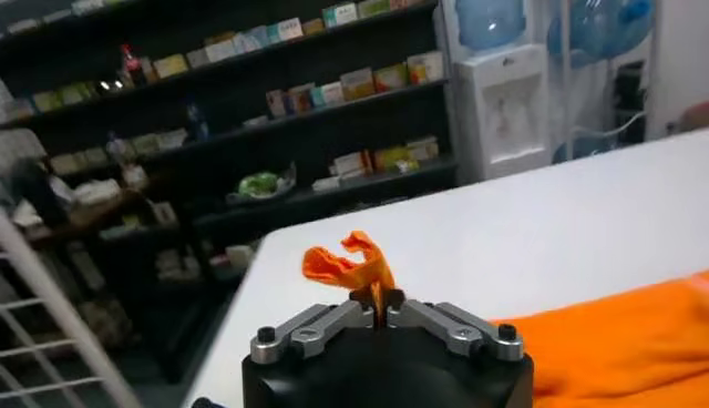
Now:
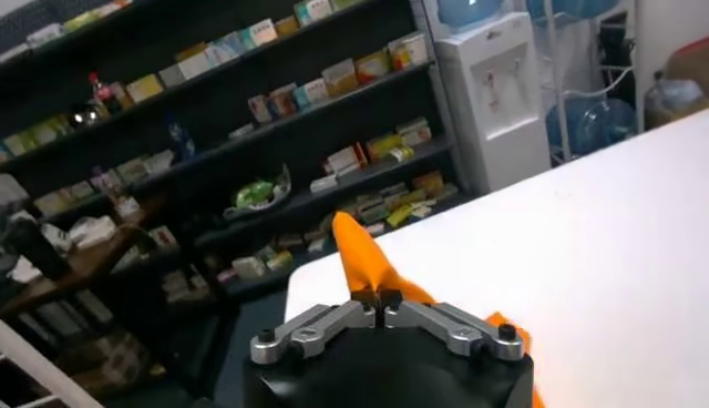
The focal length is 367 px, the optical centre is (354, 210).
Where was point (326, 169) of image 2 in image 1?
[331, 170]
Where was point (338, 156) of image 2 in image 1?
[344, 160]
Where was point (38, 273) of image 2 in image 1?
[38, 219]
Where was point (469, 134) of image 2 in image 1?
[474, 156]
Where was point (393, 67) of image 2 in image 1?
[410, 80]
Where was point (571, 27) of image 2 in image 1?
[587, 69]
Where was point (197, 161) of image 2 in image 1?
[209, 142]
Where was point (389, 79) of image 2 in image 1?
[404, 91]
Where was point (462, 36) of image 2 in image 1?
[478, 59]
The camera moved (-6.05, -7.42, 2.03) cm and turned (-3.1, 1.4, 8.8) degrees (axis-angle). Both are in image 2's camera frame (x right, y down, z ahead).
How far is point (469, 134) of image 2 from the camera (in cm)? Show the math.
Same point in image 1: (474, 156)
Lens distortion: small
Without the rotation = (474, 156) rotated by (3.1, -1.4, -8.8) degrees = (454, 119)
Disparity in x = 454 - 469 = -15 px
Pixels from centre = 454 - 354 = 100 px
Depth = (focal length * move right - pixels from centre * move ahead) / disparity = (367 * (-6.05) - 100 * 2.03) / (-15) = (-2220.35 - 203) / (-15) = -2423.35 / (-15) = 161.6 cm
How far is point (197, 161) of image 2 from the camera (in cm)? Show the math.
Same point in image 1: (209, 142)
Lens distortion: small
Without the rotation = (209, 142) rotated by (3.1, -1.4, -8.8) degrees = (187, 145)
Disparity in y = 145 - 161 = -16 px
Pixels from centre = 145 - 210 = -65 px
Depth = (focal length * move down - pixels from centre * move ahead) / disparity = (367 * (-7.42) - (-65) * 2.03) / (-16) = (-2723.14 - (-131.95)) / (-16) = -2591.19 / (-16) = 161.9 cm
